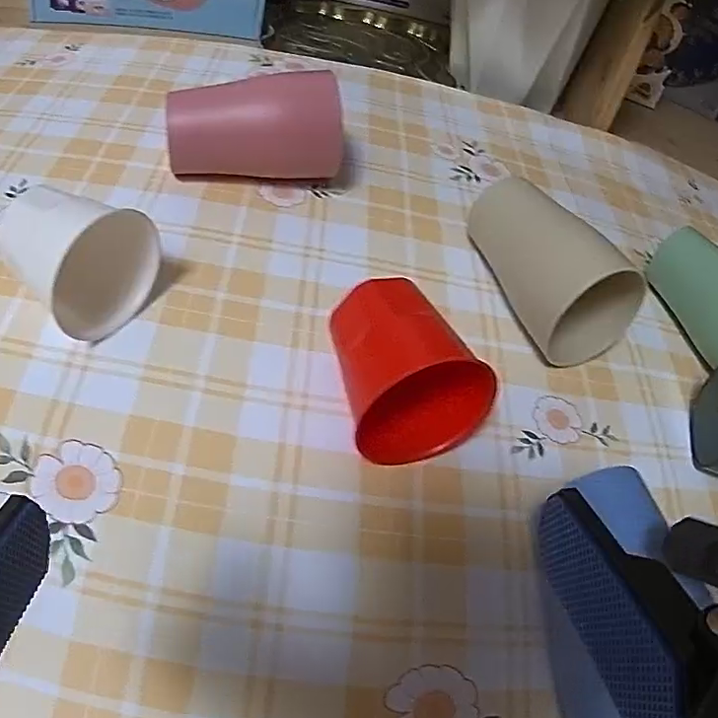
- Width of the red cup at <433, 394> please. (Unit: centimeters)
- 5.5 cm
- how far the white cup at <88, 256> from the red cup at <433, 394>
(Unit: centimeters)
- 17.2 cm
- Give the depth of the red cup at <433, 394> relative to the camera. (Unit: centimeters)
- 28.1 cm
